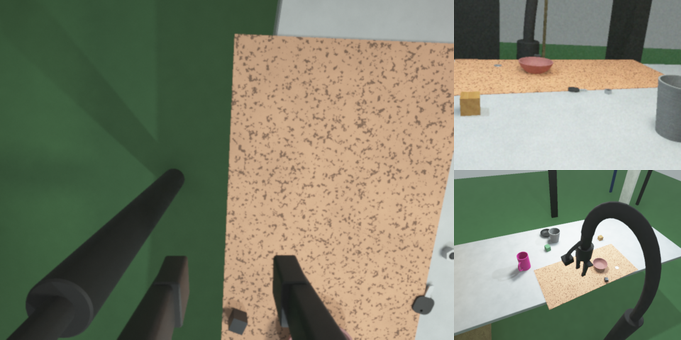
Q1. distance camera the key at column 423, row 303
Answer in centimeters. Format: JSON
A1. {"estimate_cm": 36.6}

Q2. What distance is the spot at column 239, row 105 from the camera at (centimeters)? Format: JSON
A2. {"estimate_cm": 31.9}

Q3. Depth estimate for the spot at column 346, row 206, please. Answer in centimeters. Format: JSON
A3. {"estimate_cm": 34.3}

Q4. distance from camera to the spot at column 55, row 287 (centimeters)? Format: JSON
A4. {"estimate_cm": 34.4}

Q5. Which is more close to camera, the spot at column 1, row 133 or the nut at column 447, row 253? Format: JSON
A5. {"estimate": "nut at column 447, row 253"}

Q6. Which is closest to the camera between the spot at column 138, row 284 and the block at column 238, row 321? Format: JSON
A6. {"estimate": "block at column 238, row 321"}

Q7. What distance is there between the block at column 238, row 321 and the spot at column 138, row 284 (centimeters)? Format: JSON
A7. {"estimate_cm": 99.6}

